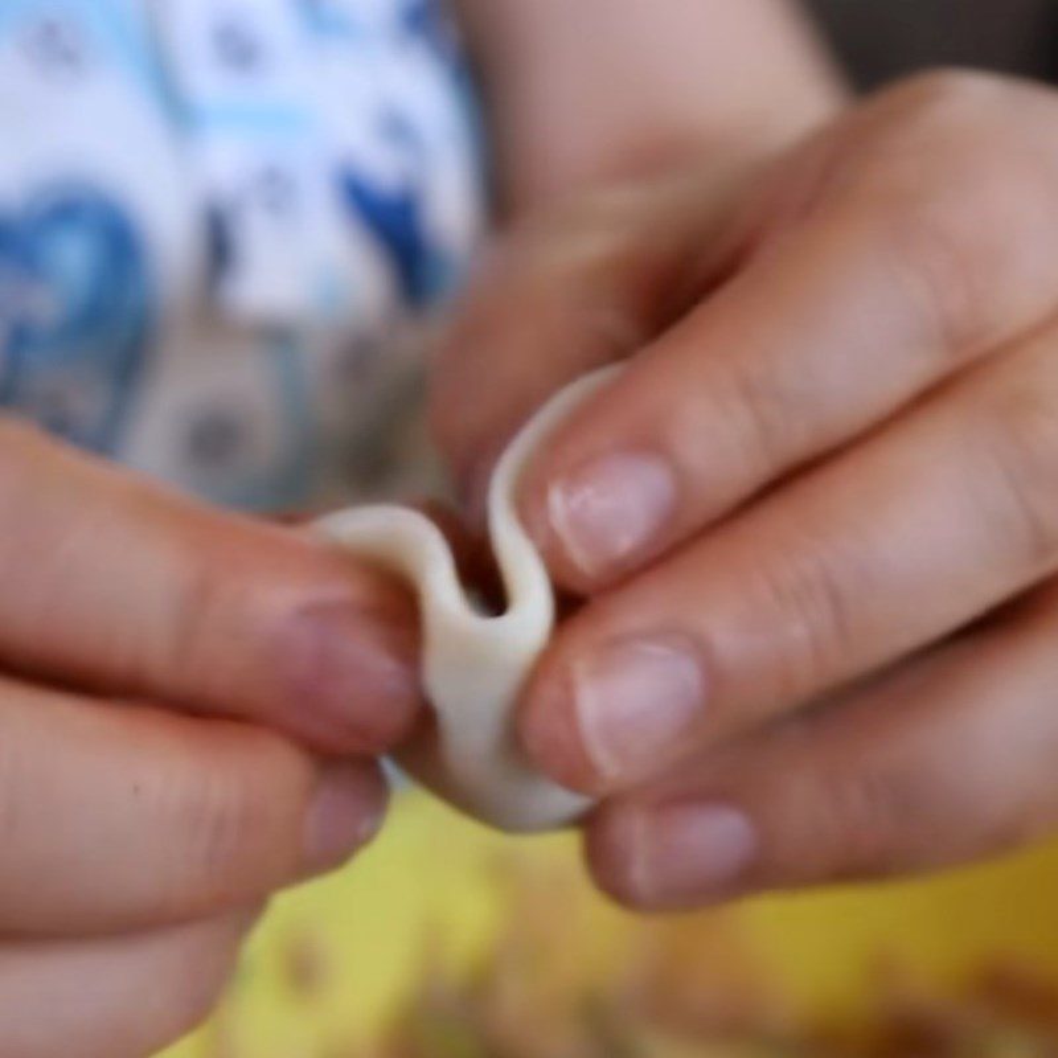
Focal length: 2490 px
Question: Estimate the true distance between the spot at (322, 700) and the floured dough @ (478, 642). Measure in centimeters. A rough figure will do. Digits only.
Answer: 2

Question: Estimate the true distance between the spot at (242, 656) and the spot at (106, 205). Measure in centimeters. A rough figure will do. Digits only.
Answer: 11

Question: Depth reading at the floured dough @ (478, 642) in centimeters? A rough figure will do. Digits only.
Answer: 22

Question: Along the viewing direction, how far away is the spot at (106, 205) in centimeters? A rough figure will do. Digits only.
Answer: 32

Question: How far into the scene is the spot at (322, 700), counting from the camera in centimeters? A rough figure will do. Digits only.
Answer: 23

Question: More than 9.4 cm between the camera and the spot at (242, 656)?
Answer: yes

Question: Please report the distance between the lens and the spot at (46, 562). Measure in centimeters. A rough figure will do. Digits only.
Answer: 23

